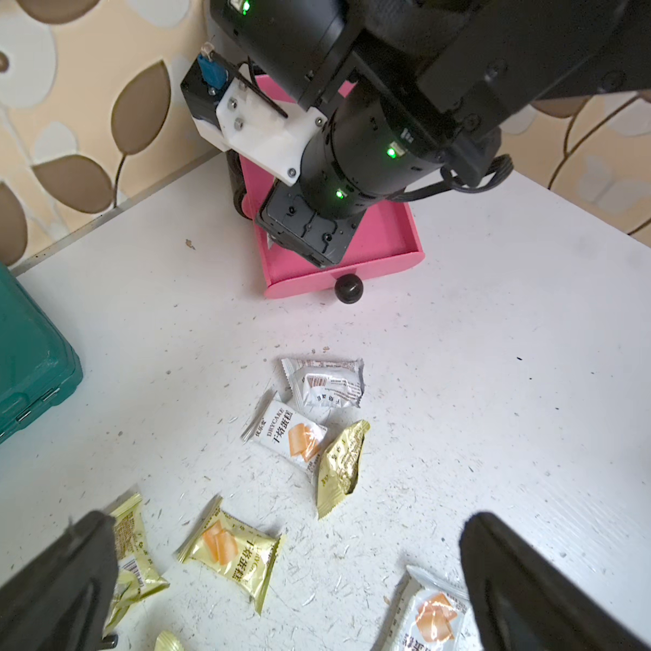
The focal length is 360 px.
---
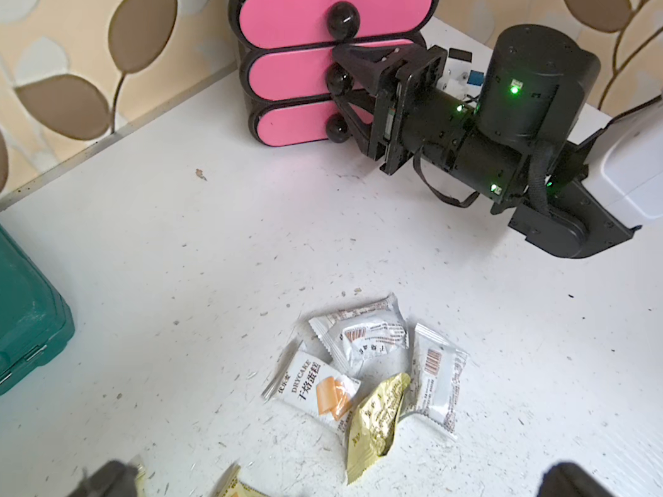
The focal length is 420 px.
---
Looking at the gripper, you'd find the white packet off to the right in this shot.
